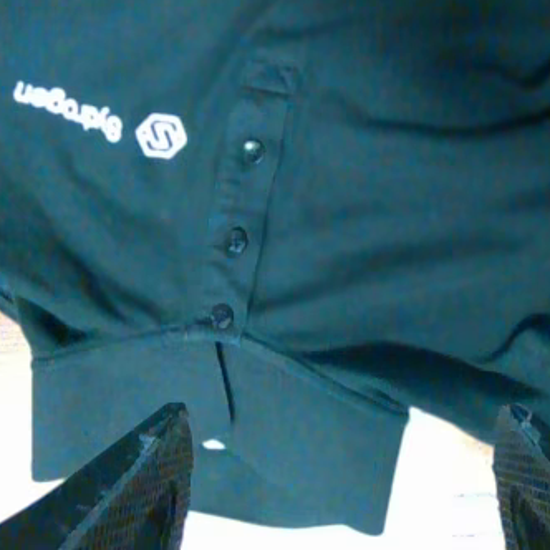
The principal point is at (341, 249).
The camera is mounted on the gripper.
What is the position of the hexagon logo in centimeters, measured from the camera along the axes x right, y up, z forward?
(-9.4, 6.0, 27.7)
